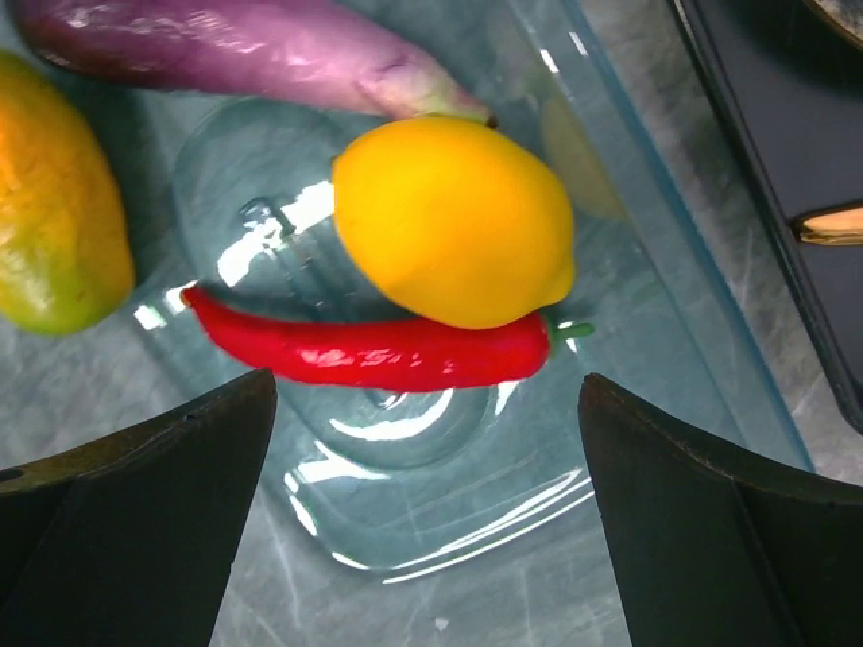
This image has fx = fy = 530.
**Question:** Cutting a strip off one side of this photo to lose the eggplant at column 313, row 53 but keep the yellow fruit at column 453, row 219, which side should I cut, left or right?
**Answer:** left

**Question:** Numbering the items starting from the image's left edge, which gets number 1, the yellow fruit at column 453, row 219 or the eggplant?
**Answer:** the eggplant

